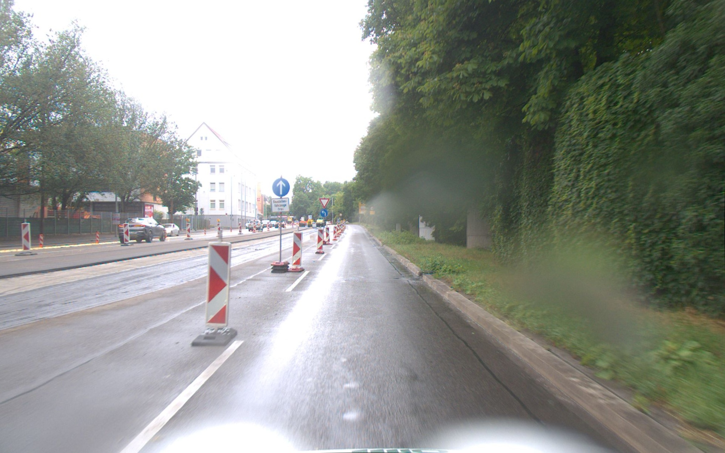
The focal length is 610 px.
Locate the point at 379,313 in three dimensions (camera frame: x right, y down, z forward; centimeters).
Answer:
(20, 156, 1097)

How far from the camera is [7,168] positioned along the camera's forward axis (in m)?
42.4

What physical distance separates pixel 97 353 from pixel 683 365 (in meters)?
6.34

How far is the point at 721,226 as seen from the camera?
8207 millimetres

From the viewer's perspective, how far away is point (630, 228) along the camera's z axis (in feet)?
33.5

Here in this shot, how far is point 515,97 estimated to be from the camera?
53.0ft

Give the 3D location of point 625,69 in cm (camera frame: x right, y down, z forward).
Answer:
(435, -248, 1033)

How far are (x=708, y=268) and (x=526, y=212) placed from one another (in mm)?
8294

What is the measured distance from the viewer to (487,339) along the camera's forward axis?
8.43 meters

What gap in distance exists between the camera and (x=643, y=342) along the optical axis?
6488 mm

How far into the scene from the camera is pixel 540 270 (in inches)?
626

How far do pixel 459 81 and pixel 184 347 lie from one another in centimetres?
947

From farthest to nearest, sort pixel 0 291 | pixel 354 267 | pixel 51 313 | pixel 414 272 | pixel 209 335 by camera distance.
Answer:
1. pixel 354 267
2. pixel 414 272
3. pixel 0 291
4. pixel 51 313
5. pixel 209 335

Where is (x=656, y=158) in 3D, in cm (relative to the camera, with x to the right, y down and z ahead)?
(465, -98, 982)

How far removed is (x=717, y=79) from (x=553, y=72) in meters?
4.06

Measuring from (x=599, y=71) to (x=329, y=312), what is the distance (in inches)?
249

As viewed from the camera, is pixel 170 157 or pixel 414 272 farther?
pixel 170 157

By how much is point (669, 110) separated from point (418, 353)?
510 centimetres

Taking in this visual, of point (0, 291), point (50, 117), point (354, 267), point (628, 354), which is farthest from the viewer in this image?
point (50, 117)

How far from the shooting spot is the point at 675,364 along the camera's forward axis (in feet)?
18.3

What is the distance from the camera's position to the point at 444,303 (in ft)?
40.8

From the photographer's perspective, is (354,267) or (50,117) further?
(50,117)

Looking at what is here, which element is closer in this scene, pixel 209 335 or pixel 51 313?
pixel 209 335
